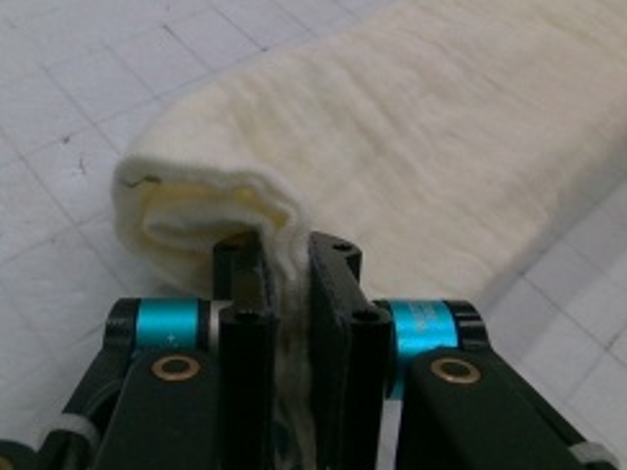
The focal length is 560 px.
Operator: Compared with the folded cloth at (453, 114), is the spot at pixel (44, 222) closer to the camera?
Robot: yep
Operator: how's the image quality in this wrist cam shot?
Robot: It's a bit soft and grainy, with fairly dim, muted lighting.
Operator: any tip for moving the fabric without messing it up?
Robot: Keep a gentle grip and lift slowly.
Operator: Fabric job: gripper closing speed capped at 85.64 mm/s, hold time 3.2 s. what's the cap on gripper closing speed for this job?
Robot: The gripper closing speed is capped at 85.64 mm/s.
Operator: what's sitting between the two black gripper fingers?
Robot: An edge of the cream fabric is between the two fingers.
